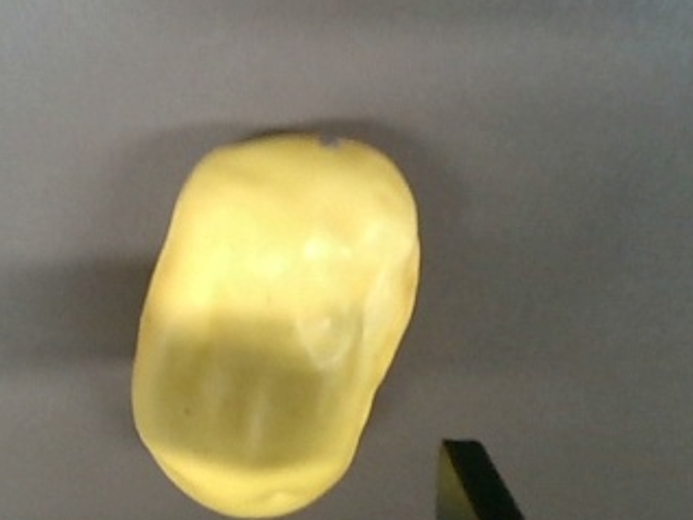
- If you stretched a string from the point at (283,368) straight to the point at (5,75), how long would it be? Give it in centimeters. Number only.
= 9.3
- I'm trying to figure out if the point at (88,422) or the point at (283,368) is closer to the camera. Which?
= point at (283,368)
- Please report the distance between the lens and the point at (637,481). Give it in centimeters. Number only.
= 24.4
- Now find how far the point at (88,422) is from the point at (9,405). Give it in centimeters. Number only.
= 2.1
